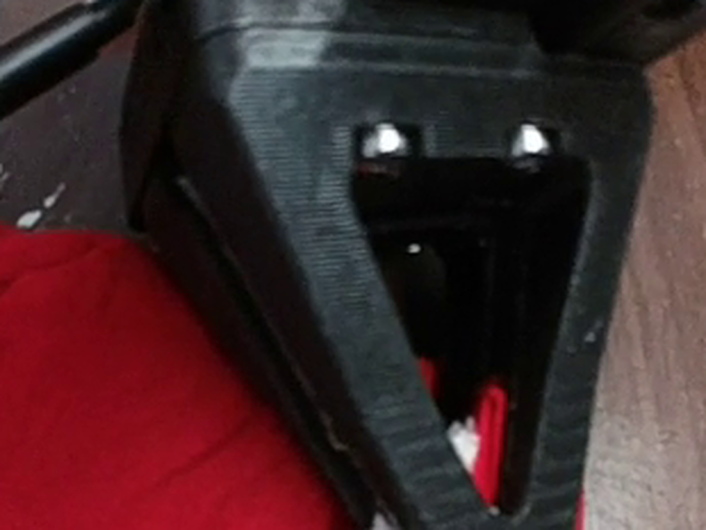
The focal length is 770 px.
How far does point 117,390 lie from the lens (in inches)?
4.71

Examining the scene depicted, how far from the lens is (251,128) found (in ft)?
0.26

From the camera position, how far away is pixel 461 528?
9.0 centimetres

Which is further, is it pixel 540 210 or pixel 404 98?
pixel 540 210

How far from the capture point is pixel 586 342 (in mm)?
100

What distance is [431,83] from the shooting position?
0.09m

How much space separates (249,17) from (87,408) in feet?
0.23

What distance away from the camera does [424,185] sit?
0.320 ft

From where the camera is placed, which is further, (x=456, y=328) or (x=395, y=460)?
(x=456, y=328)

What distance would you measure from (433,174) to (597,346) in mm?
33

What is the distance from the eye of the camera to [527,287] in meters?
0.11

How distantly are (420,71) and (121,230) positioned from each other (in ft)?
0.29

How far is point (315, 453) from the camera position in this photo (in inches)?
4.08

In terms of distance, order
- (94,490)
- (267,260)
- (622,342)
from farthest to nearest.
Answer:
(622,342) > (94,490) > (267,260)

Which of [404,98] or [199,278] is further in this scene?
[199,278]

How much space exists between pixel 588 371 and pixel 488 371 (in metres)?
0.02

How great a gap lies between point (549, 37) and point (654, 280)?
0.269 feet

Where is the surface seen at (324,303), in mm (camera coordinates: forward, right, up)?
(84, -3, -4)

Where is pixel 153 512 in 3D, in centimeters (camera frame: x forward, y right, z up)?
(10.6, -3.0, -3.6)

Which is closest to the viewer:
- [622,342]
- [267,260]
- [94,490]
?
[267,260]

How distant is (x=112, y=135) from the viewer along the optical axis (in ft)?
0.57

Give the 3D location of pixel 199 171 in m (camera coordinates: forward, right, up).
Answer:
(0.090, -0.018, 0.011)
